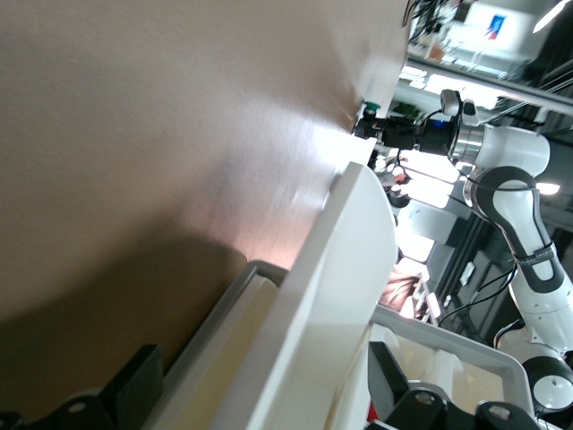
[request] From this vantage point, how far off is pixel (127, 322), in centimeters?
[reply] around 20.0cm
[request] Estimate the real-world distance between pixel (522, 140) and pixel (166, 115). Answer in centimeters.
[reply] around 60.1cm
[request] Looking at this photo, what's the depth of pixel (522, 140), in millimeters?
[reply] around 565mm
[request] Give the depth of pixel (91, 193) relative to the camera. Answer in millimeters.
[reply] around 140mm
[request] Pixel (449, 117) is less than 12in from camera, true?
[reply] no
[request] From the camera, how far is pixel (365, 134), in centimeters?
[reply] around 76.1cm
